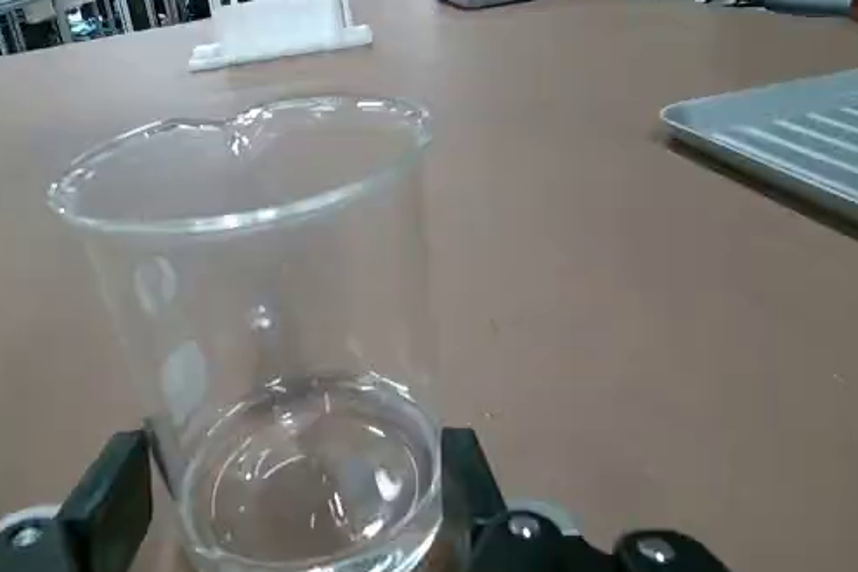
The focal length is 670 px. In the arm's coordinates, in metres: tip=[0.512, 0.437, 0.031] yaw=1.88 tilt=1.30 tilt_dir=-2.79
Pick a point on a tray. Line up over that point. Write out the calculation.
Tray: at (810, 137)
Where the gripper would land: (318, 534)
Offset right in the image ≈ 0.249 m
Offset up in the image ≈ 0.206 m
Image right, in the arm's axes = (cos(yaw), sin(yaw)) = (cos(1.88), sin(1.88)) = (-0.304, 0.953)
Image up, in the arm's axes = (-sin(yaw), cos(yaw)) = (-0.953, -0.304)
Move = offset right × image right + offset up × image up = 0.249 × (-0.304, 0.953) + 0.206 × (-0.953, -0.304) = (-0.272, 0.175) m
Target = tip + move = (0.512, 0.437) + (-0.272, 0.175) = (0.240, 0.612) m
Length of the move = √((-0.272)² + 0.175²) = 0.323 m
Lined up to begin with (within 0.02 m)? 0.323 ≥ 0.02, so no
